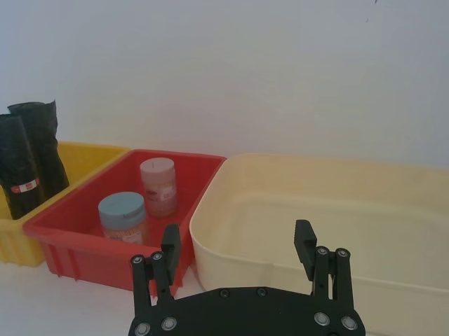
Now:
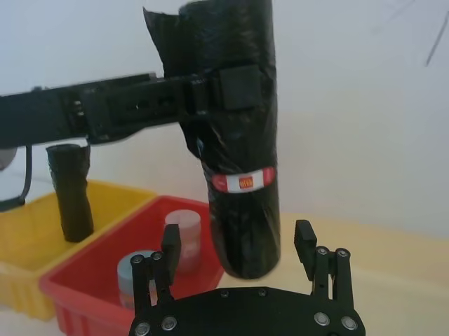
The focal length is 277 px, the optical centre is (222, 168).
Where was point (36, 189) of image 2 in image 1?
hidden
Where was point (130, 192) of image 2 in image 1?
[102, 147]
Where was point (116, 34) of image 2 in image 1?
out of view
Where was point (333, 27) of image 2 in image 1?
out of view
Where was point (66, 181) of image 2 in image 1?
[34, 137]
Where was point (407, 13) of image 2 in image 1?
out of view
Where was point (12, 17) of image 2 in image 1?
out of view
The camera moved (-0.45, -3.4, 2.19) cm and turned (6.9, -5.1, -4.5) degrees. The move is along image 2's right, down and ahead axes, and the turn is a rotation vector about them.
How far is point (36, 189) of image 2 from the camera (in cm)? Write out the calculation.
Match in image 1: hidden, so can't triangulate
Estimated depth ~ 63.8 cm
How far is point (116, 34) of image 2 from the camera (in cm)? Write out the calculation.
Match in image 1: out of view, so can't triangulate
Estimated depth ~ 47.4 cm
